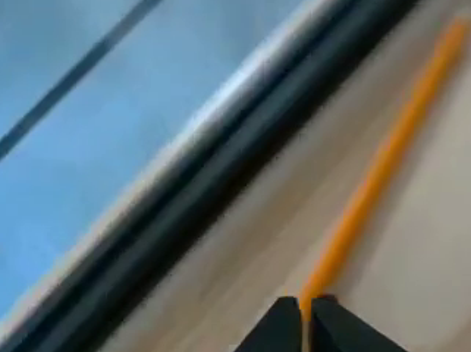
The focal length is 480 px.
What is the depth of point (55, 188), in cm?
139.5
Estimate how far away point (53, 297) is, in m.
0.156
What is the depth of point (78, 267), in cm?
15.8
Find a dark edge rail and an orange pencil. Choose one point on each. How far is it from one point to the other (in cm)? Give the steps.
Dark edge rail: at (77, 319), depth: about 15.5 cm
Orange pencil: at (448, 49), depth: about 16.6 cm
Difference across the image: about 15.6 cm
Depth difference = 16.6 - 15.5 = 1.1 cm
Distance = sqrt(difference across the image^2 + depth difference^2) = sqrt(15.6^2 + 1.1^2) = 15.6 cm
